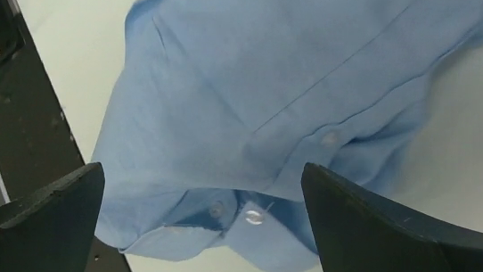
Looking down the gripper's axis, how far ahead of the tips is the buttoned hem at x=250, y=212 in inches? 0.8 in
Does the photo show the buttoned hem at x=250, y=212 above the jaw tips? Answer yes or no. no
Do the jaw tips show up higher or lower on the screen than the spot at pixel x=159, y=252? higher
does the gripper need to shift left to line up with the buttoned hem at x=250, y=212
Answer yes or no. no
